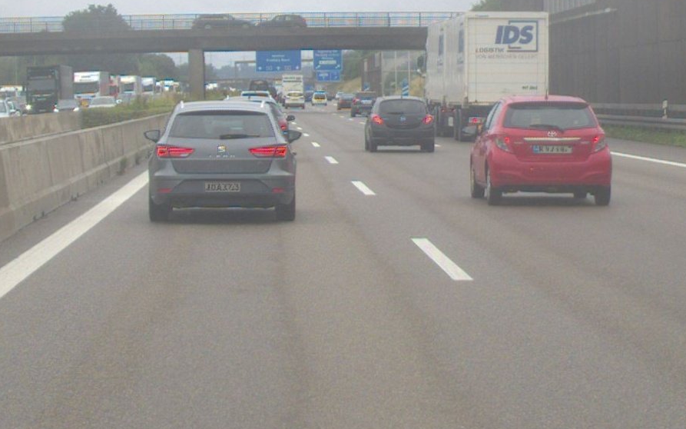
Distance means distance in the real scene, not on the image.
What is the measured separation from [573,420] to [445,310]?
5.93 metres

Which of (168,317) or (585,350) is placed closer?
(585,350)

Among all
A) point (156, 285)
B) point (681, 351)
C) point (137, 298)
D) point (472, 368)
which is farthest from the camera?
point (156, 285)

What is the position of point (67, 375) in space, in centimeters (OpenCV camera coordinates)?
(-147, 86, 1414)

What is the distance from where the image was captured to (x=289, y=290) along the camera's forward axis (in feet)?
66.4

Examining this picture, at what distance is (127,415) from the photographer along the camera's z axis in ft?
40.2

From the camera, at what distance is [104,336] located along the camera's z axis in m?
16.4

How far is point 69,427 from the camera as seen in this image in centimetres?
1196

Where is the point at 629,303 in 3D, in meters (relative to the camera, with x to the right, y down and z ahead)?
(2.08, 0.64, 19.13)

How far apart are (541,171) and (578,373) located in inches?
777

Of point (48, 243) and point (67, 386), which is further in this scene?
point (48, 243)

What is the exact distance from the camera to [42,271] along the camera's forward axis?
22.1 m

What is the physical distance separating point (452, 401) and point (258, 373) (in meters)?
1.62

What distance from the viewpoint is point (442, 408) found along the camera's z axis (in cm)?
1273

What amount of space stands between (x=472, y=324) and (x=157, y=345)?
2487mm

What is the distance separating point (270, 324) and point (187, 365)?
296 cm

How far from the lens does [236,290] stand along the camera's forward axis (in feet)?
66.5

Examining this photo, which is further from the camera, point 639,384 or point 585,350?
point 585,350

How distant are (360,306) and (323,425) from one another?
21.9 ft

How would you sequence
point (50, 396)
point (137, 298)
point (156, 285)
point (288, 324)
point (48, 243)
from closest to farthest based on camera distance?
point (50, 396) → point (288, 324) → point (137, 298) → point (156, 285) → point (48, 243)

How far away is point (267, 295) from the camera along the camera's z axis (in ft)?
64.0

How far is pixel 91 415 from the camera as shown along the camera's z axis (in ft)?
41.1

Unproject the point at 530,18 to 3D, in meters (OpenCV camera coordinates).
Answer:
(5.62, -5.84, 78.86)
